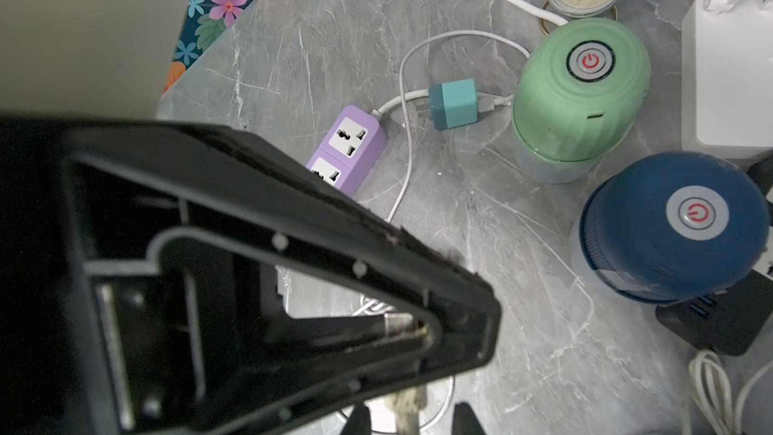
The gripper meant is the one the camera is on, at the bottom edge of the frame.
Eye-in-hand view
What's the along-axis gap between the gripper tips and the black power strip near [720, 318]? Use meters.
Approx. 0.125 m.
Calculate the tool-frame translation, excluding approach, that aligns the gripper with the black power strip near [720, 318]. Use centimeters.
It's 23.3 cm right and 6.5 cm down.
